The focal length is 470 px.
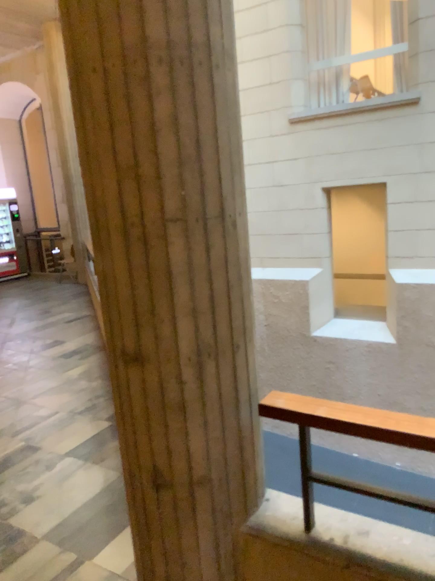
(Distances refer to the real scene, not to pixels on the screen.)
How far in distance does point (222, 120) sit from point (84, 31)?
46cm

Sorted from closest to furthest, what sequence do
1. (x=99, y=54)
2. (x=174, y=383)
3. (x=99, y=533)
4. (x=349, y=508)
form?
(x=99, y=54), (x=174, y=383), (x=349, y=508), (x=99, y=533)

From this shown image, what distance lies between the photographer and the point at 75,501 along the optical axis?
2586 mm

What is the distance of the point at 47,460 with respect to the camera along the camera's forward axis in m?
3.04

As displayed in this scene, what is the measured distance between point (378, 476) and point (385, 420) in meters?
0.26

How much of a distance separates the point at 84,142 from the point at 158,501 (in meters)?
1.20

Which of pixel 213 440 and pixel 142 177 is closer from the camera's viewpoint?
pixel 142 177

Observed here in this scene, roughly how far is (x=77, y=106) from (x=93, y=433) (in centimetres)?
250

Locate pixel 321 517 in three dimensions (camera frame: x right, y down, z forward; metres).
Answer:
(0.36, 0.80, 1.62)

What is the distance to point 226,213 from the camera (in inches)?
58.3

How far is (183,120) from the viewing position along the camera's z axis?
4.46ft

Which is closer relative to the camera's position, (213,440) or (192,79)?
(192,79)

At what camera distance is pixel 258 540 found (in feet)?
5.34

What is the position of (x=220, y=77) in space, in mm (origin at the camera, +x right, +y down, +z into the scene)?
(10, -614, 1411)

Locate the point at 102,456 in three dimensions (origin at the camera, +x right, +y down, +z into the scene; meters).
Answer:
(-0.73, 1.09, 3.01)

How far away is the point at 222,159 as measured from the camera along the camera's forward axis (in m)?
1.44

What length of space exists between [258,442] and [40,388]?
3095 mm

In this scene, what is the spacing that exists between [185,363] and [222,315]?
188 mm

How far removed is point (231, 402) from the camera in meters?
1.57

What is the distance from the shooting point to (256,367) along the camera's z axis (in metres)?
1.70

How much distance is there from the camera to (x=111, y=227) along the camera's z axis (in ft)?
4.75

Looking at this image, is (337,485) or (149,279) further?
(337,485)

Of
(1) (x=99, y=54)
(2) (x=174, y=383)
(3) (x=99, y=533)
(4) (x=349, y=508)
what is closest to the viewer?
(1) (x=99, y=54)
